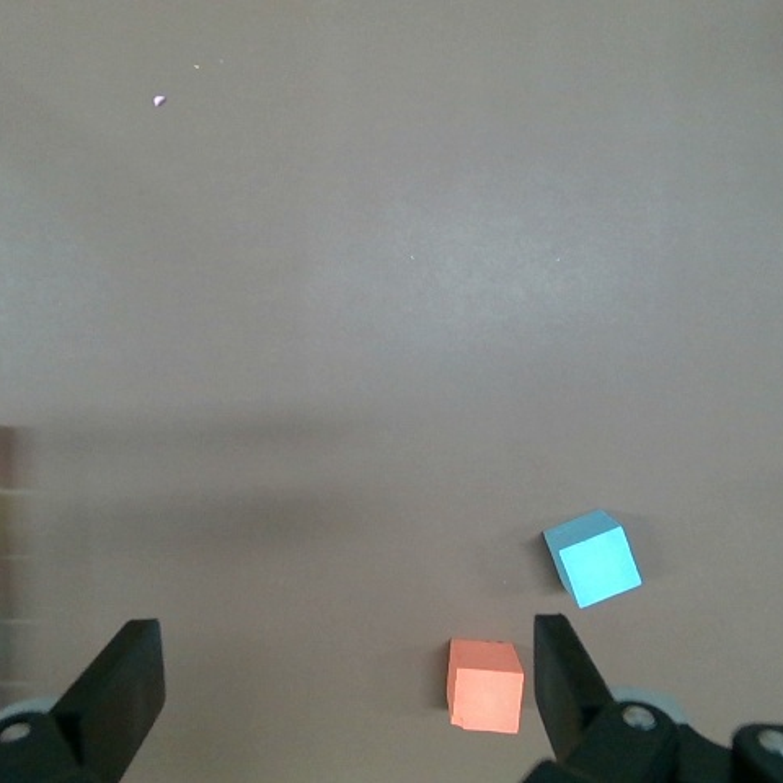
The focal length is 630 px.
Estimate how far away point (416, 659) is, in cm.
62.8
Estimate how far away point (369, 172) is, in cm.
58.1
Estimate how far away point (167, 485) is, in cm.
60.6
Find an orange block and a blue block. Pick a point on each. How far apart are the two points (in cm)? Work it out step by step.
Orange block: pixel (483, 681), depth: about 57.6 cm
Blue block: pixel (589, 547), depth: about 56.7 cm
Gap across the image: about 15.7 cm
Depth gap = 57.6 - 56.7 = 0.9 cm
Straight-line distance = sqrt(gap across the image^2 + depth gap^2) = sqrt(15.7^2 + 0.9^2) = 15.7 cm
